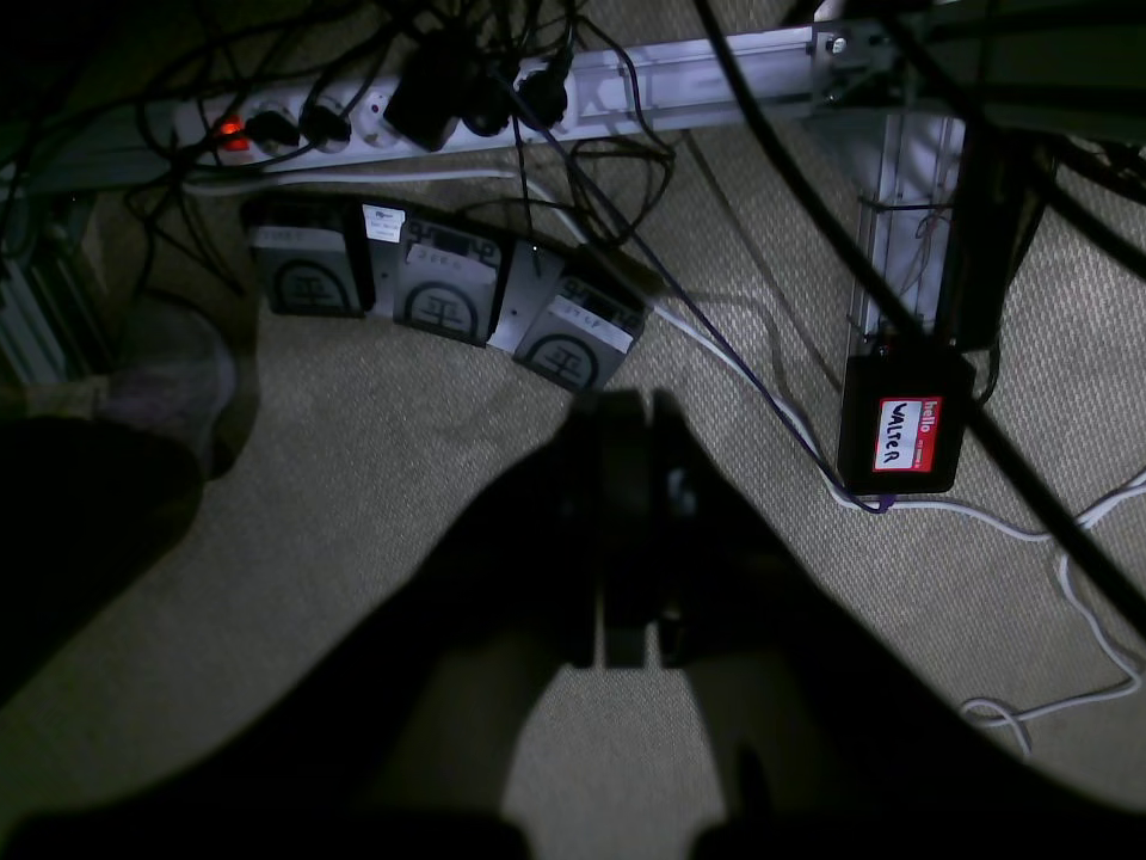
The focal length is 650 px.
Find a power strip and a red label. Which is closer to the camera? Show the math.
Power strip: at (376, 120), depth: about 43.1 cm
Red label: at (905, 432), depth: about 53.9 cm
Comparison: 43.1 < 53.9
Closer to the camera: power strip
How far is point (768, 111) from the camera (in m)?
0.414
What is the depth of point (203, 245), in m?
0.567
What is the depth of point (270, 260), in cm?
54.0
